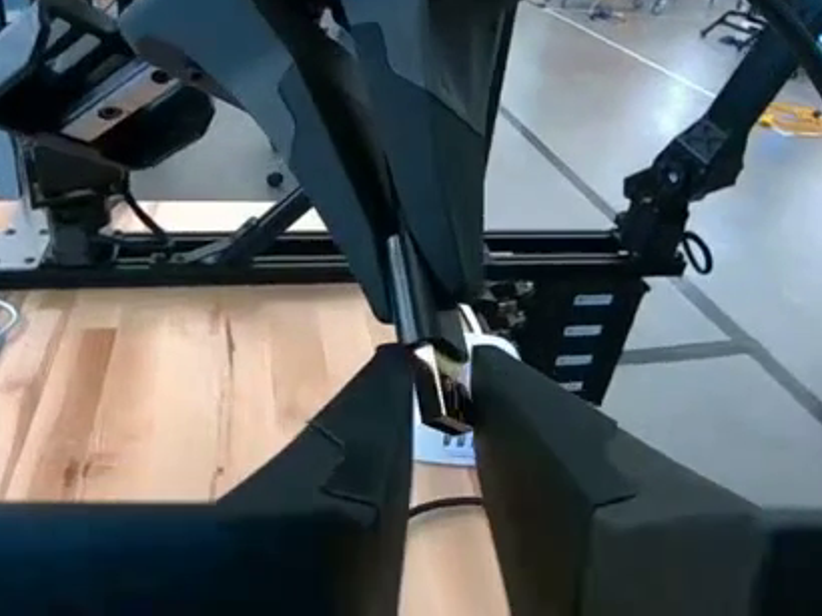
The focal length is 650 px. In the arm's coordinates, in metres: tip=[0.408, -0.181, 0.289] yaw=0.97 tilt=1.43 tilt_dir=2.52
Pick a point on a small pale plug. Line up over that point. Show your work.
Small pale plug: pixel (440, 382)
Where the gripper would land: (441, 373)
Offset right in the image ~ -0.001 m
Offset up in the image ~ -0.006 m
Image right, in the arm's axes = (cos(yaw), sin(yaw)) = (cos(0.97), sin(0.97)) = (0.565, 0.825)
Image up, in the arm's axes = (-sin(yaw), cos(yaw)) = (-0.825, 0.565)
Move = offset right * image right + offset up * image up = -0.001 * (0.565, 0.825) + (-0.006) * (-0.825, 0.565) = (0.004, -0.004) m
Target = tip + move = (0.408, -0.181) + (0.004, -0.004) = (0.412, -0.185) m
Distance to move = sqrt(0.004**2 + (-0.004)**2) = 0.006 m
Already lined up (within 0.02 m)? 0.006 < 0.02, so yes
